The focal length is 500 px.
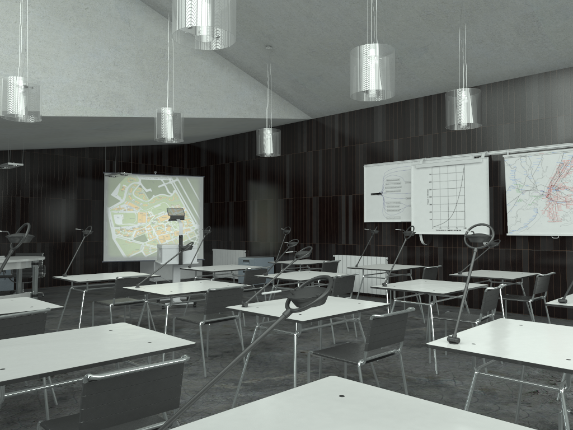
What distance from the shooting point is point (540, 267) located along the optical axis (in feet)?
21.6

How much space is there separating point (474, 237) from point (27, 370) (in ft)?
6.49

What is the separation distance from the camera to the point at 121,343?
2.24 meters

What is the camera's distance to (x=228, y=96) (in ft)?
26.2

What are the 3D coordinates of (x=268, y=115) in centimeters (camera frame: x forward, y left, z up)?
(862, 31, 173)

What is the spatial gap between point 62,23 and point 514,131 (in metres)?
6.10

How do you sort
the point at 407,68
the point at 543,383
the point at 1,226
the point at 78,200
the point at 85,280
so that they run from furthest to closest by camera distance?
the point at 78,200 → the point at 1,226 → the point at 407,68 → the point at 85,280 → the point at 543,383

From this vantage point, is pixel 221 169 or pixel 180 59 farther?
pixel 221 169

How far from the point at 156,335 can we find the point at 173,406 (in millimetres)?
557

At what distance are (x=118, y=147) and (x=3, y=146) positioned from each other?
2625 mm

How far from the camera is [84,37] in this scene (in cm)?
633

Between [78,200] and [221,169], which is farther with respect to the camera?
[221,169]

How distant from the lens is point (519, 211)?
6690 millimetres

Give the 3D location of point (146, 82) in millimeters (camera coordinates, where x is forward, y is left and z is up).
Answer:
(6938, 1952, 1850)

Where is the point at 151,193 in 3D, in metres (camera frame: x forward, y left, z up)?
(10.27, 2.80, 0.45)

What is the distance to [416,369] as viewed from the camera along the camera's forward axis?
414 cm

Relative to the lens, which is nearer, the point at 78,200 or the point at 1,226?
the point at 1,226

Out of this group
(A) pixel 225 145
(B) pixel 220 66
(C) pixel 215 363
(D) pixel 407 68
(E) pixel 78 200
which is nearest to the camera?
(C) pixel 215 363

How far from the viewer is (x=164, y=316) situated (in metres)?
6.60

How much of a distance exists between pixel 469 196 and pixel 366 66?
12.6 feet

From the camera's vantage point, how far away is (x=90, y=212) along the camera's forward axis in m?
10.4

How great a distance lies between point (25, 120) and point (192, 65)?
120 inches

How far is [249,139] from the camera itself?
10.7 meters
